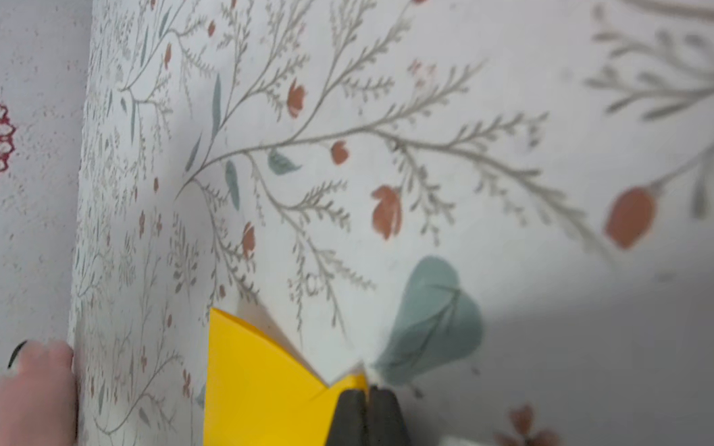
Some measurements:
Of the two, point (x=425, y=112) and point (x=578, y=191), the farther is point (x=425, y=112).
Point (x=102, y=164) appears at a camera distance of 46 cm.
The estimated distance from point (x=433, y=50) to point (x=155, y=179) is 24 cm.
